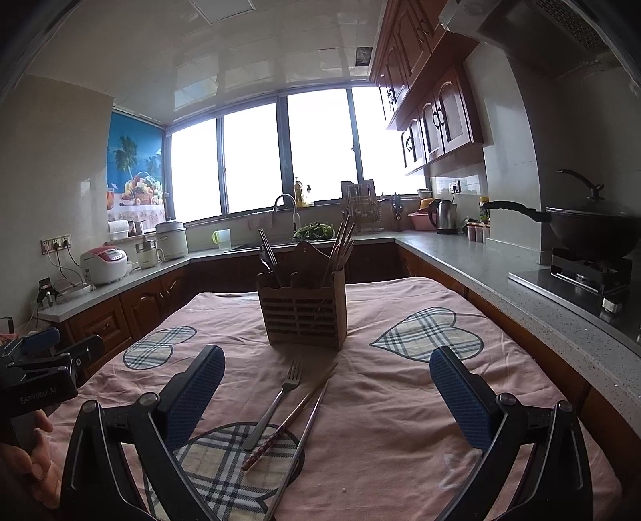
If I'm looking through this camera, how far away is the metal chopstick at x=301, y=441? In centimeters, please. 22.3
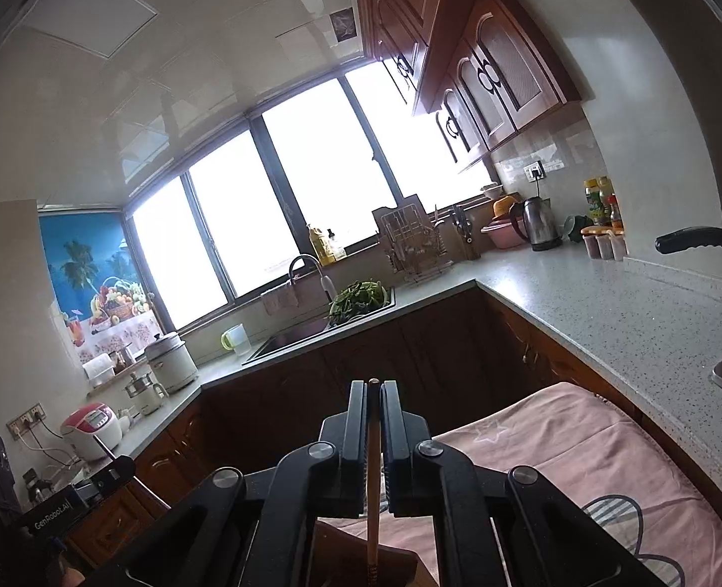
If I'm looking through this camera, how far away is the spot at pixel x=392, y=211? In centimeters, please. 164.6
